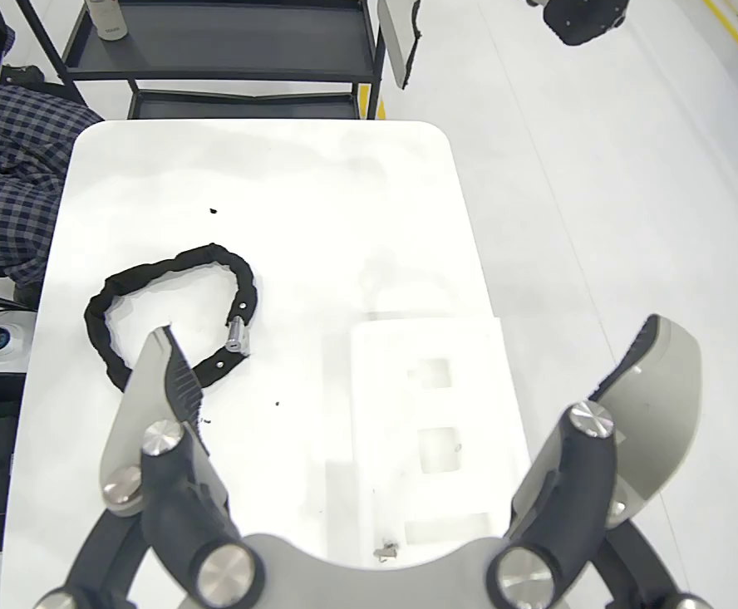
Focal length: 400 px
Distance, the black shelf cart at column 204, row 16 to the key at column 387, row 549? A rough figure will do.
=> about 1.4 meters
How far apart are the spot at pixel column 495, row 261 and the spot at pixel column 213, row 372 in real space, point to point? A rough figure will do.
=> about 1.0 meters
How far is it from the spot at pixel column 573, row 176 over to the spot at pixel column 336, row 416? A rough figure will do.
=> about 1.5 meters
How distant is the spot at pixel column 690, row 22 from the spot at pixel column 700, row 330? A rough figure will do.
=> about 2.2 meters
